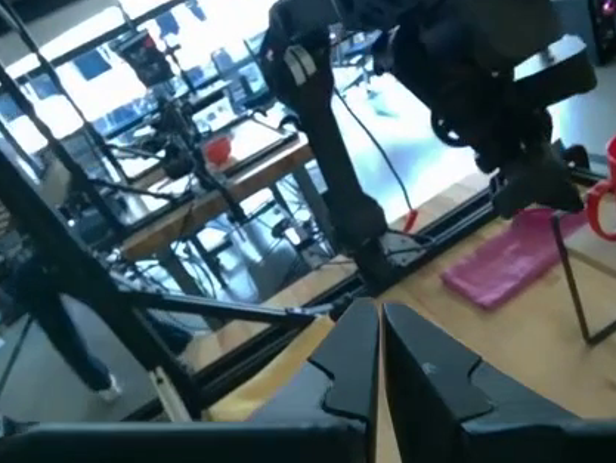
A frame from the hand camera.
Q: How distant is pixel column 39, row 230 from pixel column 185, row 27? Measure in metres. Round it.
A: About 4.1 metres
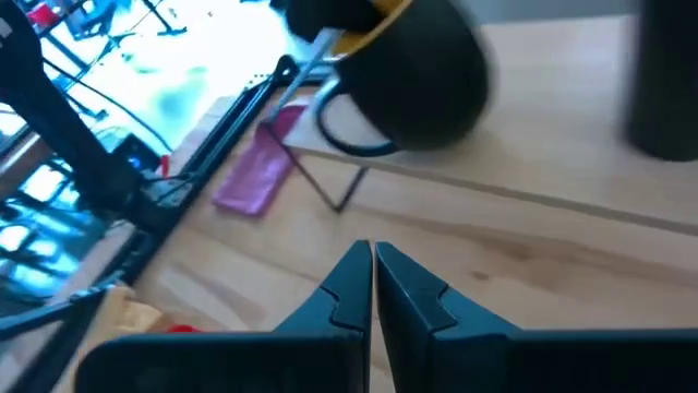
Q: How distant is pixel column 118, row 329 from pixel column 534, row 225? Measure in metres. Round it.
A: About 0.6 metres
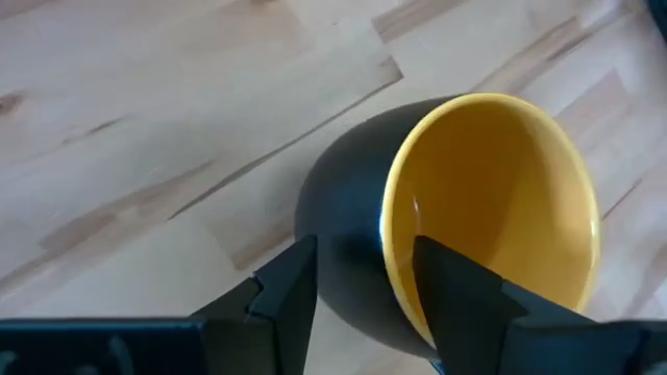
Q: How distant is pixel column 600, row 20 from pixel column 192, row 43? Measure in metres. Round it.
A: About 0.3 metres
